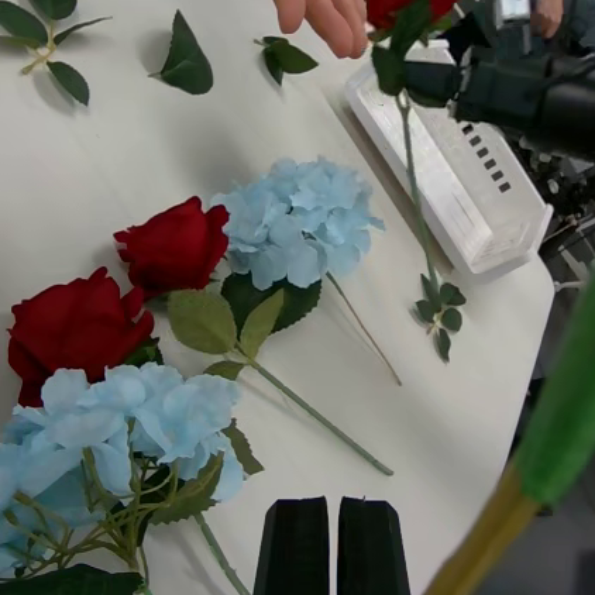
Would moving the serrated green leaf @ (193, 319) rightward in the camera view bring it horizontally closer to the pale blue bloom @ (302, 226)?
yes
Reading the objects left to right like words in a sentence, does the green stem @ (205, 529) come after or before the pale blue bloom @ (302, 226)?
before
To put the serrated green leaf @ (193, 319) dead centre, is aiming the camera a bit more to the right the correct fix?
no
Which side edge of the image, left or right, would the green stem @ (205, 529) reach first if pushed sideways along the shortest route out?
left
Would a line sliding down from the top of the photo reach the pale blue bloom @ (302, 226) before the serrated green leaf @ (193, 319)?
yes
